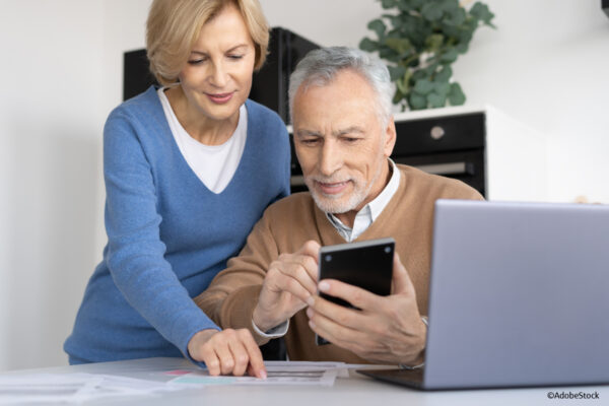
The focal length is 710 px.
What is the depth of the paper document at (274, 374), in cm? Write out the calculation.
Edges: (175, 377), (338, 375)
Actual size ≈ 23.3 cm
Size in pixels = √((338 - 175)² + (377 - 375)²) = 163 px
Distance = focal length · actual size / size in pixels = 710 · 23.3 / 163 = 101.5 cm
